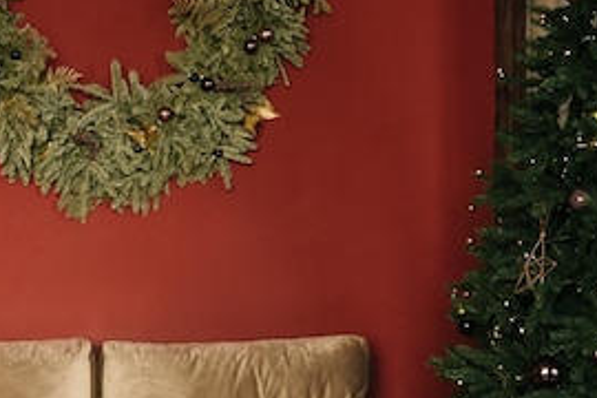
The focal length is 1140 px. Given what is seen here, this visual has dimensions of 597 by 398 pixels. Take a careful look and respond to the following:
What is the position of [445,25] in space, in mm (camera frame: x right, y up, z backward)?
(562, 672, -4532)

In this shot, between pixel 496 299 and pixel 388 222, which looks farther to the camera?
pixel 388 222

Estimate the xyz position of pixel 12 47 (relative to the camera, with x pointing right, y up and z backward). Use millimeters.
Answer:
(-1087, 579, -4242)

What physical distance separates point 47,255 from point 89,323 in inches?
12.4

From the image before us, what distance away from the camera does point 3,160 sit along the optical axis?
168 inches

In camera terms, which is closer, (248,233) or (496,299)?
(496,299)

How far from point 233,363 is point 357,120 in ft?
3.50

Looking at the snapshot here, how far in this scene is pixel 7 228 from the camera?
4346 mm

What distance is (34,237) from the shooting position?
435 centimetres

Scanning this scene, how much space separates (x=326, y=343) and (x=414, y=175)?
76 cm

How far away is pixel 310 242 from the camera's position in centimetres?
448

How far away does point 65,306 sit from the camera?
4379 mm

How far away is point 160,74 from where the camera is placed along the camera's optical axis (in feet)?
14.4

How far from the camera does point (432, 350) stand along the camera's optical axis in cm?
454

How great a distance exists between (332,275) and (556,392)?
4.80 feet

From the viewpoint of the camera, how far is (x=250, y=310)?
4465mm

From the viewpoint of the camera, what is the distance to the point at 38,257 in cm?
436

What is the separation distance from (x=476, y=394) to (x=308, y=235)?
125 cm

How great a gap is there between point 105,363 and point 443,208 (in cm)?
145

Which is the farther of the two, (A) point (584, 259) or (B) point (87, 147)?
(B) point (87, 147)

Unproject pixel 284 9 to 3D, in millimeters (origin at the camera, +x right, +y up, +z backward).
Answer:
(-58, 715, -4343)
